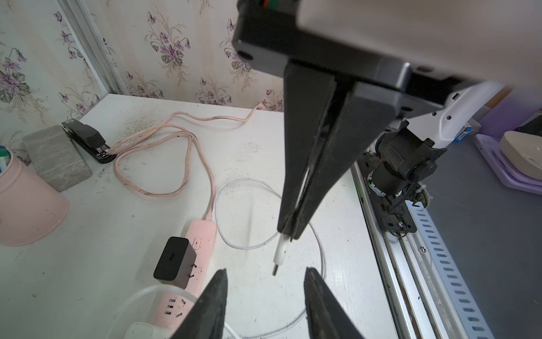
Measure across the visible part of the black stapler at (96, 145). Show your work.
Real span ≈ 14.1 cm
Opposite edges: (68, 120), (113, 160)
Span in pixels = √((113 - 68)² + (160 - 120)²) = 60 px
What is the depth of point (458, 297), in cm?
30.4
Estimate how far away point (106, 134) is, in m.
0.469
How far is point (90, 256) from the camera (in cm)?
30.0
